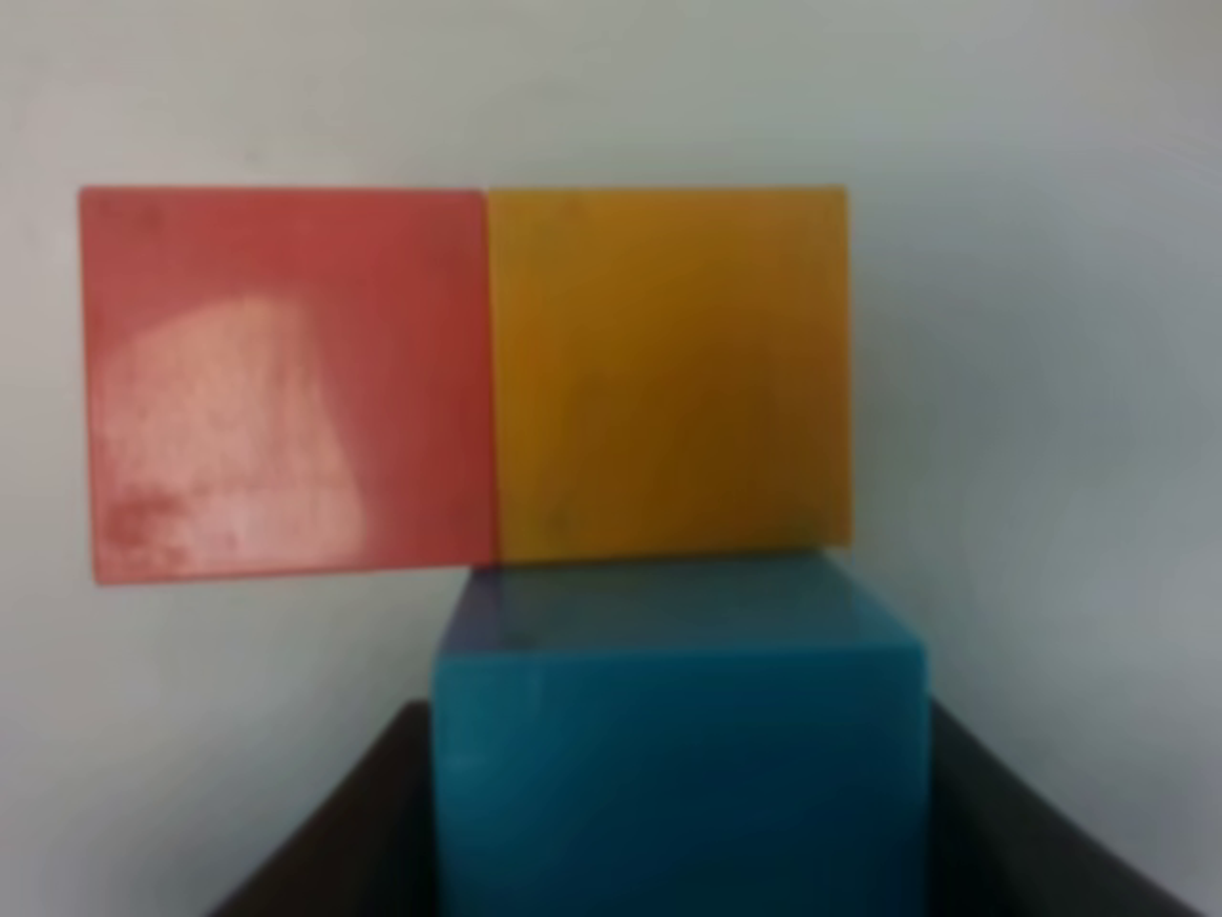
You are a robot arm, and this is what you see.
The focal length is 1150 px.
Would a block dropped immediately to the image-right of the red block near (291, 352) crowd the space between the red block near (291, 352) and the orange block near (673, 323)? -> Yes
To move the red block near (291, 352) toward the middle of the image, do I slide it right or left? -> Right
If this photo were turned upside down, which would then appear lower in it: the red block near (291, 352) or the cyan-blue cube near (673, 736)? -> The red block
